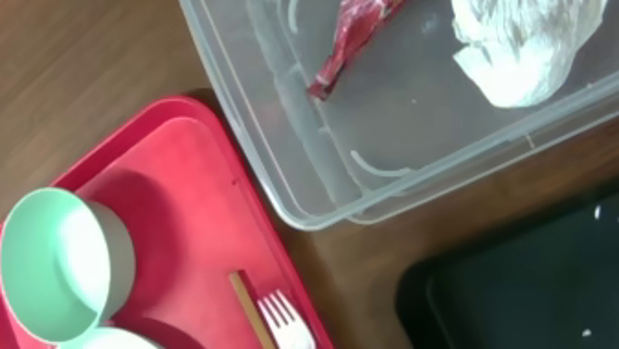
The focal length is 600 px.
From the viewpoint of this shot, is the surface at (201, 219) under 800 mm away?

Yes

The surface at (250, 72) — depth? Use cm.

Around 33.6 cm

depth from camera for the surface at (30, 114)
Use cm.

Around 50.7 cm

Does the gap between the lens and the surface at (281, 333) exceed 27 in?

No

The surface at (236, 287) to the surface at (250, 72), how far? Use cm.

Around 15.8 cm

